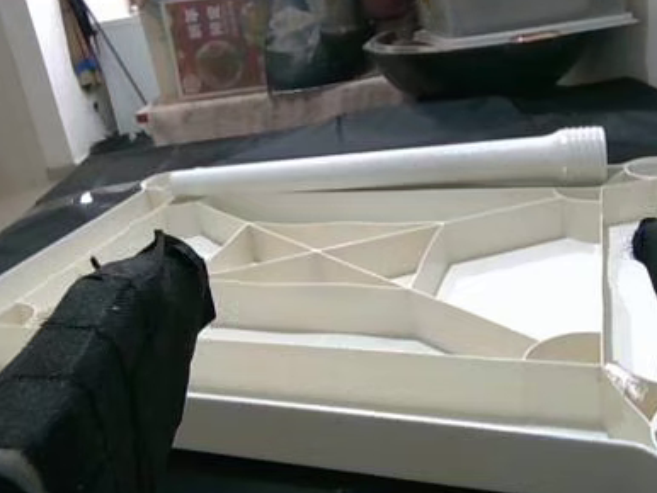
**Can you tell me which is farther away, pixel x=593, y=259 or pixel x=179, y=262?
[1] pixel x=179, y=262
[2] pixel x=593, y=259**
[2] pixel x=593, y=259

**Could you estimate how far pixel x=422, y=364 is from the camera?
[1] 17.7 centimetres
[2] 9.2 centimetres
[3] 65.7 centimetres
[4] 34.1 centimetres**
[4] 34.1 centimetres

**What's the distance from my viewpoint to pixel x=123, y=279?
[1] 18.8 centimetres
[2] 8.8 centimetres
[3] 39.8 centimetres
[4] 4.2 centimetres**
[2] 8.8 centimetres

**Length of the straight line joining pixel x=470, y=62 and pixel x=179, y=262?
[1] 84.5 centimetres
[2] 54.6 centimetres**
[1] 84.5 centimetres

**How far from pixel x=422, y=364 is pixel x=475, y=230?
[1] 56.9 centimetres
[2] 17.8 centimetres
[3] 26.2 centimetres
[4] 38.6 centimetres**
[2] 17.8 centimetres

**Assess if pixel x=239, y=133 is at a larger distance from the camera than pixel x=470, y=62.
[1] Yes
[2] No**
[1] Yes

**Please report the distance between the lens and pixel x=475, y=230.
[1] 105.3 centimetres
[2] 49.4 centimetres
[3] 224.5 centimetres**
[2] 49.4 centimetres

